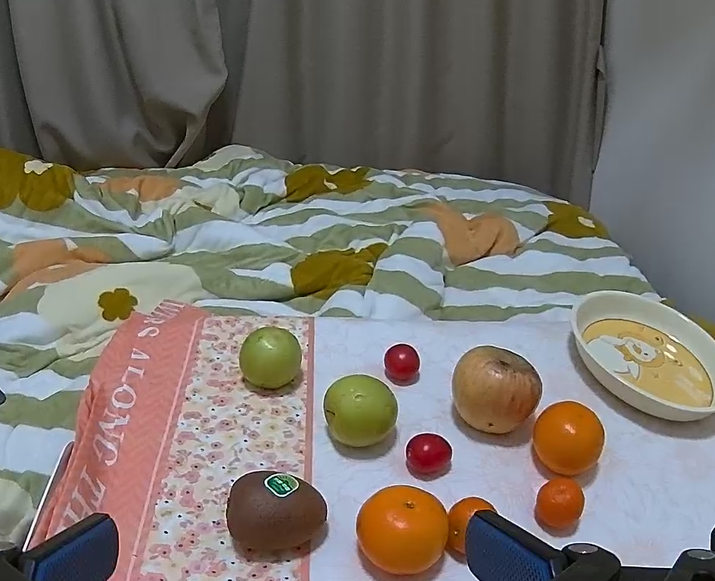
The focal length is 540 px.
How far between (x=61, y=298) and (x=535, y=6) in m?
1.455

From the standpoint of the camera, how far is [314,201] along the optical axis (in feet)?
4.168

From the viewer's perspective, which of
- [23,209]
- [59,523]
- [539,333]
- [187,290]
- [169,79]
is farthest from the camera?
[169,79]

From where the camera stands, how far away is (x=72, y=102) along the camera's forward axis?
129.7cm

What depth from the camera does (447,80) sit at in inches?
59.58

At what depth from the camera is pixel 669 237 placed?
1191 mm

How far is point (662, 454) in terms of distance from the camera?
41.2 cm

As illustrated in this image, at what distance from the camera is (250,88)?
1.446 metres

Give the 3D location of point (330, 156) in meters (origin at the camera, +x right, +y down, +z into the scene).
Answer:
(-0.075, -0.412, 1.631)

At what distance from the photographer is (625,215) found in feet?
4.535

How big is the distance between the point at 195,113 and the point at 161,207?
1.266 ft

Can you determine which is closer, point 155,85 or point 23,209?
point 23,209

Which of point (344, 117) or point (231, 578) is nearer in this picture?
point (231, 578)

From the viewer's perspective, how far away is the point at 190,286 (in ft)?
2.908

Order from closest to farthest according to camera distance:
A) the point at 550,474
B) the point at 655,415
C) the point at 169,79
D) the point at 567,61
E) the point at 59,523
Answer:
the point at 59,523
the point at 550,474
the point at 655,415
the point at 169,79
the point at 567,61

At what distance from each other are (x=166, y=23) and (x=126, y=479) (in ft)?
4.139

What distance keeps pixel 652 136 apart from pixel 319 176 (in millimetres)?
882

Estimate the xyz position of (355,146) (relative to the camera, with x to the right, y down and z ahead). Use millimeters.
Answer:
(2, -440, 1617)

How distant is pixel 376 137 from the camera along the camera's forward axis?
160.0 cm

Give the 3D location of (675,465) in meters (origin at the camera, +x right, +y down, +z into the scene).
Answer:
(0.284, 0.136, 0.400)

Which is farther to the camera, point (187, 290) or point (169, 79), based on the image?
point (169, 79)

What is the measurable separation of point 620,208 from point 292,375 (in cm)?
129.1

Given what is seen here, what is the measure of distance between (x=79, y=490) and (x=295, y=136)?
1411mm
